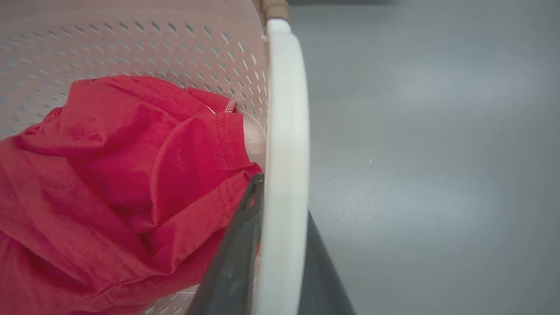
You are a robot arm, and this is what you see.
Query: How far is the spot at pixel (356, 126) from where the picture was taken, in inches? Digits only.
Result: 8.4
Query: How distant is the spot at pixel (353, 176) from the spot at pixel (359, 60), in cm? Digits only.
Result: 12.4
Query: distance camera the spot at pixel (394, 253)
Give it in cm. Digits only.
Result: 19.2
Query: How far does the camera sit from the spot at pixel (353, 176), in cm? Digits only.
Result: 20.6
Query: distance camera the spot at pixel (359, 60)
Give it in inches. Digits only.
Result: 8.8
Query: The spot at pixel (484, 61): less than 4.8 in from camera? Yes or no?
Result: No
